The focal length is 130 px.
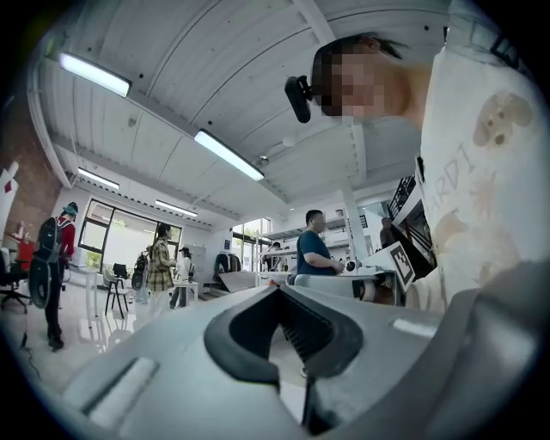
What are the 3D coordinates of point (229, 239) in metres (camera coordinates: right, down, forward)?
(-2.340, 0.910, 6.183)

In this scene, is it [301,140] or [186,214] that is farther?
[186,214]

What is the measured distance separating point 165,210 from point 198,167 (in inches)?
115.53

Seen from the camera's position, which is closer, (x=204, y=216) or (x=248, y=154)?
(x=248, y=154)

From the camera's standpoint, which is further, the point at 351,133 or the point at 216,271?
the point at 216,271

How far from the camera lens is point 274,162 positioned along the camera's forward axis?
7.319 ft

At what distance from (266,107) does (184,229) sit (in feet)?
16.401

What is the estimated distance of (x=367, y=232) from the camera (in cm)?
686.6

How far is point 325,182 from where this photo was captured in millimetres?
2780

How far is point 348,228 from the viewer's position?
6.333 ft

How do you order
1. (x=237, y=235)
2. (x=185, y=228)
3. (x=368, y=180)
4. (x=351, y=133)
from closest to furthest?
(x=351, y=133)
(x=368, y=180)
(x=185, y=228)
(x=237, y=235)

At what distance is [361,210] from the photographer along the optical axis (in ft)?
24.210

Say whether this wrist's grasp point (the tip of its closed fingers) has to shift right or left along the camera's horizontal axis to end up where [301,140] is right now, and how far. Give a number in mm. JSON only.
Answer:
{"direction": "right", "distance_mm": 370}

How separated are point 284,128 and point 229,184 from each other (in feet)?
5.647

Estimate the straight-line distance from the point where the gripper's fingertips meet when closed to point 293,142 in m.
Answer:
1.763

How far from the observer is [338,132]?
161.0 cm

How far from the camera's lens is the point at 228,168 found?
2.292 m

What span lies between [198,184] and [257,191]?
1.416m

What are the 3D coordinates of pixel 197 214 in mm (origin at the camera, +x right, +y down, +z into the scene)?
(-2233, -188, 3336)

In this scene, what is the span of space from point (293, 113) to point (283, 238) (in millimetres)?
2643

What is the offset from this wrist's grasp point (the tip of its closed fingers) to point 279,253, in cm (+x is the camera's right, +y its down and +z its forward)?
(6.5, 61.4, 253.2)

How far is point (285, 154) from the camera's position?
2041mm

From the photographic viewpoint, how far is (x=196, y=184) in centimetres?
266.4

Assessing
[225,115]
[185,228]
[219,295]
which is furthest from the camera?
[185,228]

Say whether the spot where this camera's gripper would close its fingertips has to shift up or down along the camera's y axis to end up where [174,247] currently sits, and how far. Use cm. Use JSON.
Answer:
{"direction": "down", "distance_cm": 91.4}

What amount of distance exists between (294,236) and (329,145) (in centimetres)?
211.1

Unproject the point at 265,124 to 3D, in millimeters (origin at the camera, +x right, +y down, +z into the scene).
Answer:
(-151, -1322, 1522)
